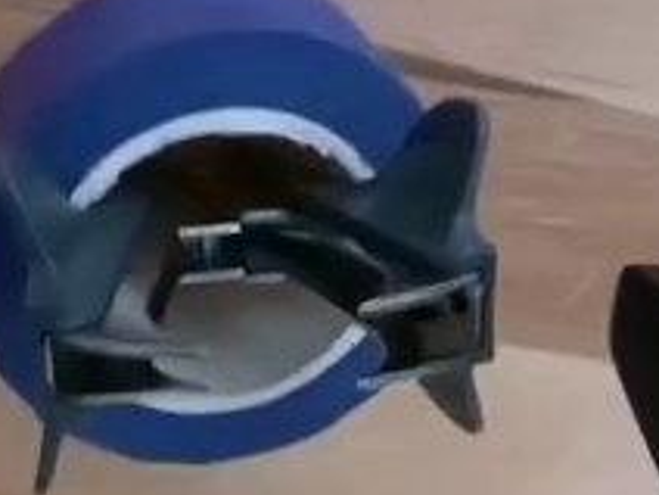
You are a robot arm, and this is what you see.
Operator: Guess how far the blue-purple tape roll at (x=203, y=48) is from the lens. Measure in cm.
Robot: Roughly 10.8 cm.
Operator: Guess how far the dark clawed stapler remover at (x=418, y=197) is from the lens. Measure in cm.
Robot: Roughly 11.1 cm.
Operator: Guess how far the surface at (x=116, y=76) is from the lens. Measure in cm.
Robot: Roughly 10.6 cm.
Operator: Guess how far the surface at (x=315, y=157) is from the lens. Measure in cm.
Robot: Roughly 11.6 cm.
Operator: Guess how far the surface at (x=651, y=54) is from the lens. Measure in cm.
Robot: Roughly 15.2 cm.
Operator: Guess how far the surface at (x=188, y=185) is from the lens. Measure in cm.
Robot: Roughly 11.5 cm.
